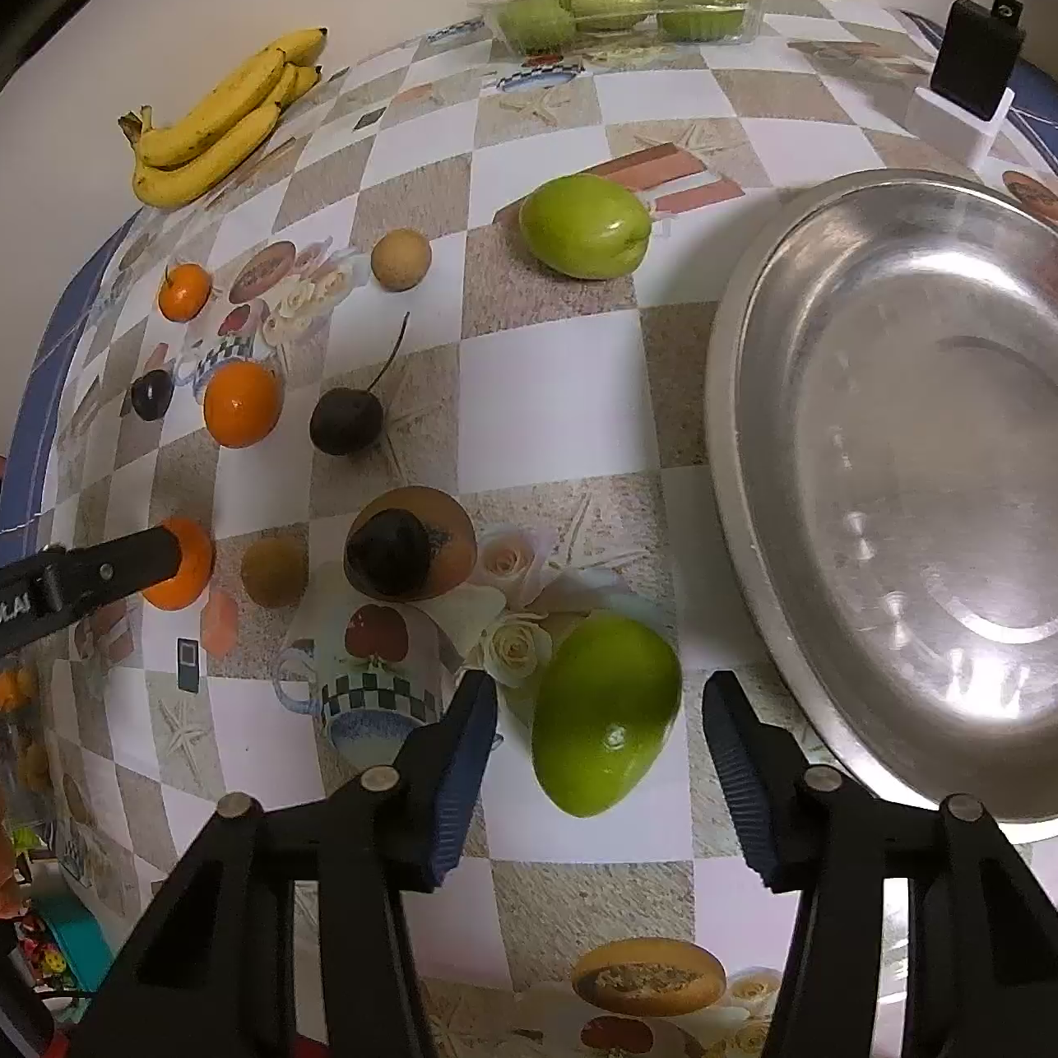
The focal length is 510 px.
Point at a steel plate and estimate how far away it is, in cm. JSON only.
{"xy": [965, 503], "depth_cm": 13.7}
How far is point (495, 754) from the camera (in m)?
0.15
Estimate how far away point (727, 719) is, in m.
0.10
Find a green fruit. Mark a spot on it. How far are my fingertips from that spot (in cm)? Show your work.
Where the fingertips would meet: at (599, 693), depth ~ 12.9 cm
Green fruit: at (608, 692), depth ~ 11.6 cm
Ahead = object depth - fingertip depth = 11.6 - 12.9 = -1.3 cm
Right of the fingertips ~ 0.2 cm
Down from the fingertips ~ -0.4 cm
Total distance = sqrt(ahead**2 + right**2 + down**2) = sqrt((-1.3)**2 + 0.2**2 + (-0.4)**2) = 1.4 cm
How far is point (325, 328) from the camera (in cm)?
18.8
